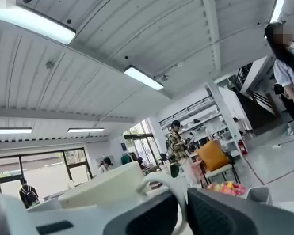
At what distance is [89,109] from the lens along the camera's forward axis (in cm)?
355.8

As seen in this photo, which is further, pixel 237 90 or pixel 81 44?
pixel 237 90

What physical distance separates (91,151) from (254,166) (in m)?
5.917

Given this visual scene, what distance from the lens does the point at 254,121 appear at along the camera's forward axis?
3914 millimetres

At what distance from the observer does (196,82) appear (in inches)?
152.02

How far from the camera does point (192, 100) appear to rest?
5247 mm

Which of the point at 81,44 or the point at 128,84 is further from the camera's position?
the point at 128,84

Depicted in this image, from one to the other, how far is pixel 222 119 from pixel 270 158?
1.853m

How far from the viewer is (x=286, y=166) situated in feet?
3.107

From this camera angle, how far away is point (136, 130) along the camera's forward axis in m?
5.863

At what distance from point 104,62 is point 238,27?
2.997m

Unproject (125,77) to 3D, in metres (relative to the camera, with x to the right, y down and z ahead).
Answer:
(-0.523, -0.931, 2.870)

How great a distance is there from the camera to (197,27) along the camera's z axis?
1934 mm

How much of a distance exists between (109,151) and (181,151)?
13.833 feet

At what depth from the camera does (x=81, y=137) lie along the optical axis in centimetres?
523.0

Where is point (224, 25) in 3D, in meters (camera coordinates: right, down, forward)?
(1.505, -2.061, 1.895)

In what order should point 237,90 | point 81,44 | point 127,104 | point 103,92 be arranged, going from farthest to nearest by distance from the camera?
point 237,90 > point 127,104 > point 103,92 > point 81,44
